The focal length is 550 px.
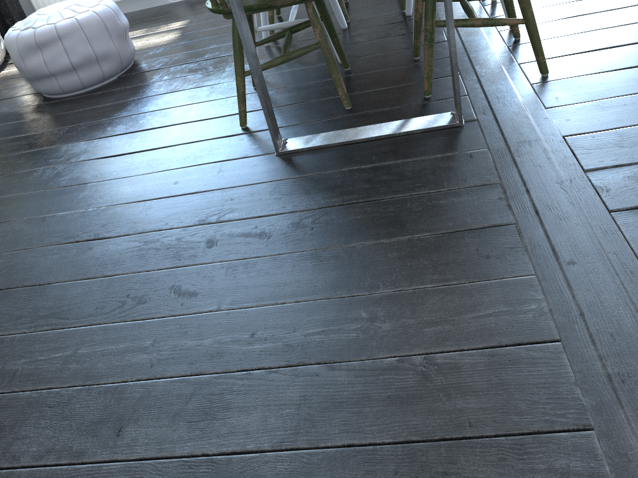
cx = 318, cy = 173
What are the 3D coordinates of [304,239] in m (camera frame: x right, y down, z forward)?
(-0.04, 0.17, 1.44)

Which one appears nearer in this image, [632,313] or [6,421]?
[632,313]

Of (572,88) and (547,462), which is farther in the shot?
(572,88)

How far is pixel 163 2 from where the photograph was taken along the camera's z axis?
4.03 m

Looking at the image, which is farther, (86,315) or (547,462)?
(86,315)

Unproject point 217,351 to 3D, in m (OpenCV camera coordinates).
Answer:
(-0.22, 0.38, 1.19)

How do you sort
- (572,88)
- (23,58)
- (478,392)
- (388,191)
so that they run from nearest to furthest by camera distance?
(478,392) < (388,191) < (572,88) < (23,58)

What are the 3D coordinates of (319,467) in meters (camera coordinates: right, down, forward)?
(0.00, 0.50, 0.93)

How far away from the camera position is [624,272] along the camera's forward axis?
1.12m

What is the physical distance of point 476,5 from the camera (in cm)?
259

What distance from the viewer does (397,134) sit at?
1.76 meters

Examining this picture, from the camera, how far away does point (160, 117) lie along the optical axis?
2312 millimetres

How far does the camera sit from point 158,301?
136 cm

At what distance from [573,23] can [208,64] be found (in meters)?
1.66

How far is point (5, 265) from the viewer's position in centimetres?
164

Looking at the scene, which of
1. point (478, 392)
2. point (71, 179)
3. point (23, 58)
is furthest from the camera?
point (23, 58)

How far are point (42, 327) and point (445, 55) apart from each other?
1693 millimetres

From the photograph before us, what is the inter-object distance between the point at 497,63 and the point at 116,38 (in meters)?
1.89

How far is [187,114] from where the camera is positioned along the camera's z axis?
2.28 meters

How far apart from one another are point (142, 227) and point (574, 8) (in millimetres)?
1932

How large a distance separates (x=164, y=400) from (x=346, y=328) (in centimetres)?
40

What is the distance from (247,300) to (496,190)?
70 cm

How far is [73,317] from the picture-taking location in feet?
4.53
